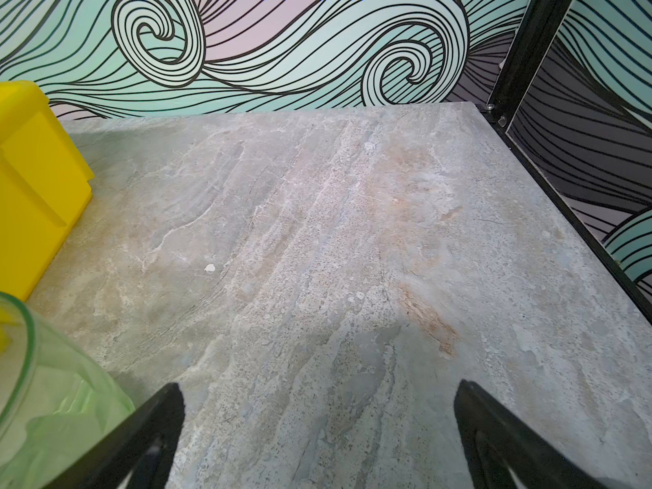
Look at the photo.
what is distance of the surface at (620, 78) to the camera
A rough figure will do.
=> It's 0.28 m away.
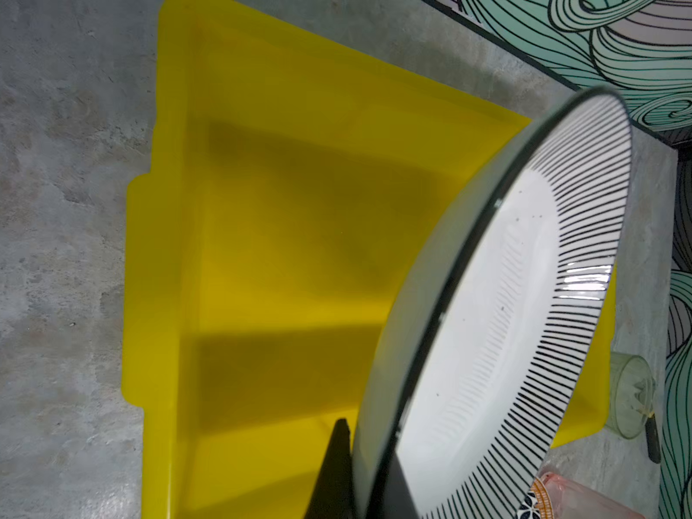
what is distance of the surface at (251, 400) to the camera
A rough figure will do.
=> It's 0.22 m away.
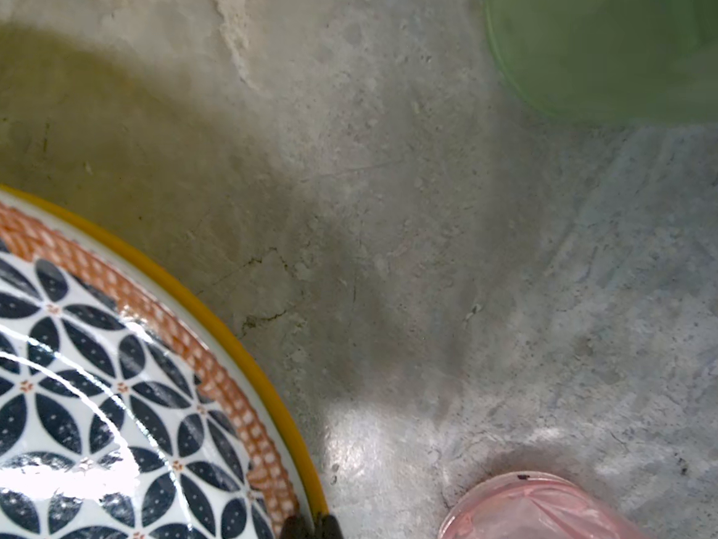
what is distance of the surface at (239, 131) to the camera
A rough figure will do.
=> It's 0.12 m away.
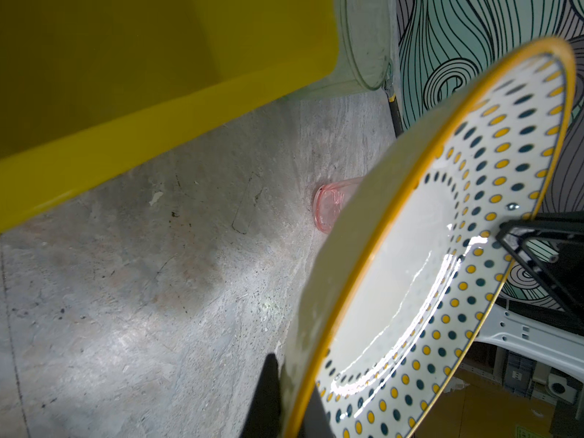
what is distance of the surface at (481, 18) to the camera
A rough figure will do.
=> It's 0.48 m away.
